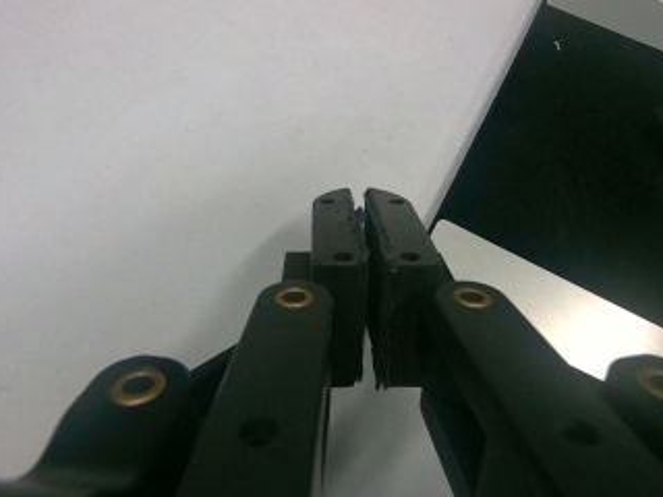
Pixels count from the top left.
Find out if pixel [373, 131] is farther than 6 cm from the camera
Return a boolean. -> True
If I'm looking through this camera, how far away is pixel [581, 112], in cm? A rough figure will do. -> 14 cm.
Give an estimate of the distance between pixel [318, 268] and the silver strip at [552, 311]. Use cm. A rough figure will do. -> 7 cm.
